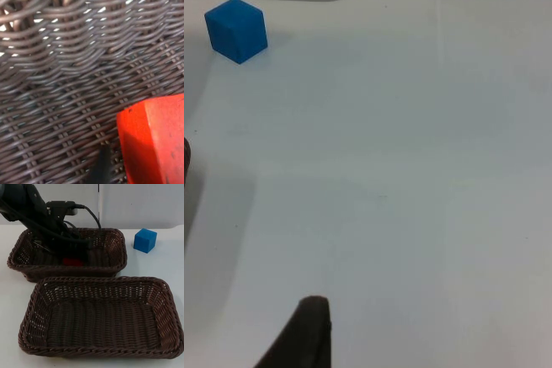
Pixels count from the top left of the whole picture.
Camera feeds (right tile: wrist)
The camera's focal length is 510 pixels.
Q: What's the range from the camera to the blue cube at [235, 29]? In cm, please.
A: 59.0 centimetres
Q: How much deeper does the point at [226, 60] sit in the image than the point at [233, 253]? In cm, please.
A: 17.8 centimetres
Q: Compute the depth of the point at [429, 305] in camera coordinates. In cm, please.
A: 42.1 centimetres
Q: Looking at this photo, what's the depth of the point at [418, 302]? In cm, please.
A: 42.2 centimetres
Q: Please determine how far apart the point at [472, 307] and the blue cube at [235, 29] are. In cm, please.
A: 40.2 centimetres
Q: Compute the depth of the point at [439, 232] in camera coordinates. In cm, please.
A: 46.9 centimetres
